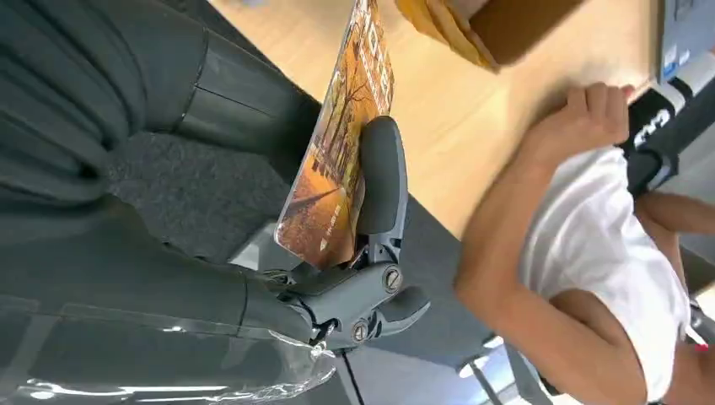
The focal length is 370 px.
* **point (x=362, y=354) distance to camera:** 98 inches
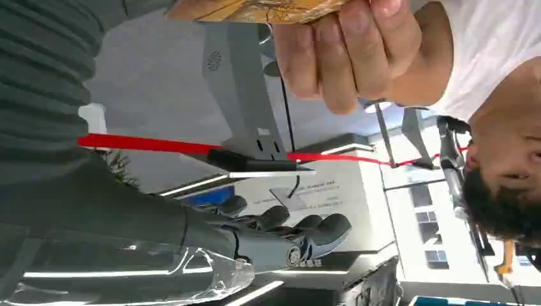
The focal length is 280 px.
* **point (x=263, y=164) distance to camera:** 40 inches
